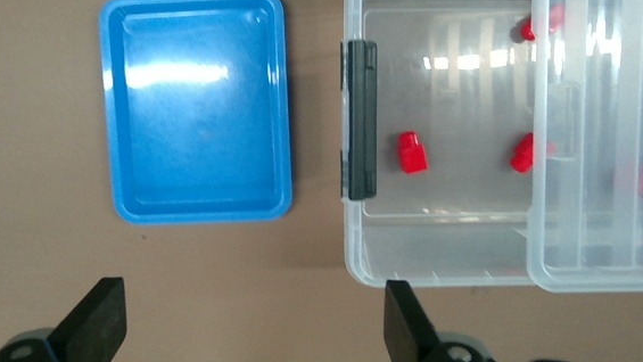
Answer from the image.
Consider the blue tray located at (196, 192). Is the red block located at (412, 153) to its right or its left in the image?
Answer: Right.
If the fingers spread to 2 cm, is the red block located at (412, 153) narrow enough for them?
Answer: No.
